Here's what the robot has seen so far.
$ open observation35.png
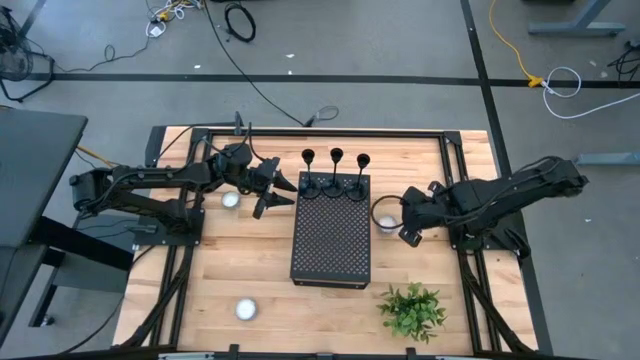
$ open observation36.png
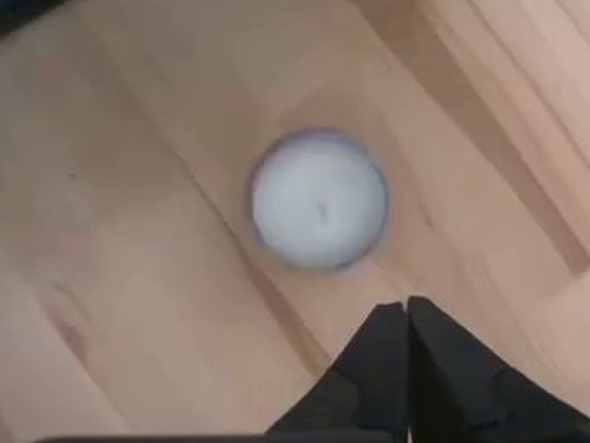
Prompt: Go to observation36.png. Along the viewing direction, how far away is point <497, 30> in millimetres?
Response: 268 mm

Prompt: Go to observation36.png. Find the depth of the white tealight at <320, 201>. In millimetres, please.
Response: 216 mm

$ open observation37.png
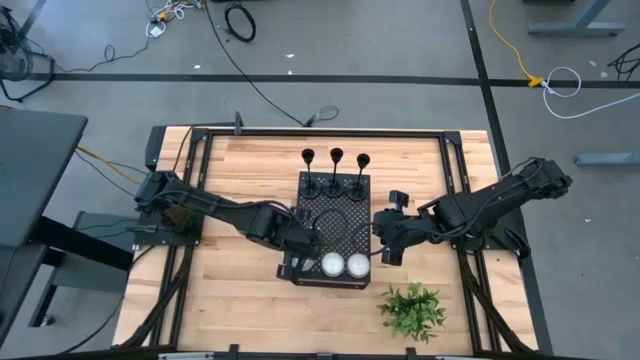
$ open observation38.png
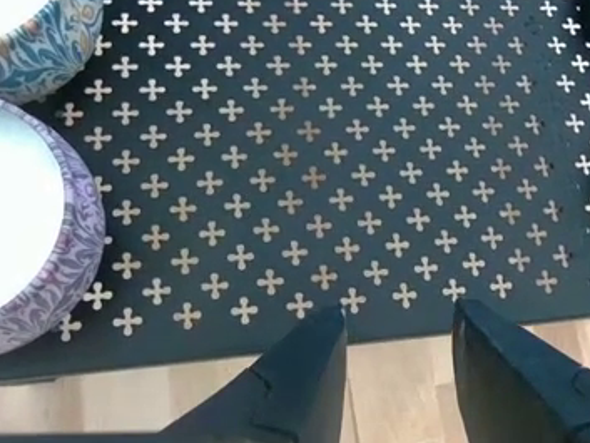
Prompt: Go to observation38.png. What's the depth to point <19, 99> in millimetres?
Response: 156 mm

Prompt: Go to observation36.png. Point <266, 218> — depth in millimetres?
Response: 220 mm

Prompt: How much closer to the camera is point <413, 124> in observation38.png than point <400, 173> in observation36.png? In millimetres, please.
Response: 84 mm

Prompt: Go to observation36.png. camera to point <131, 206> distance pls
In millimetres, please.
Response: 266 mm

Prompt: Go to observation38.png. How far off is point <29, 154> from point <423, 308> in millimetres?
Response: 113 mm

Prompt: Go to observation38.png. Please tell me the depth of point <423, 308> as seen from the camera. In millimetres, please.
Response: 162 mm

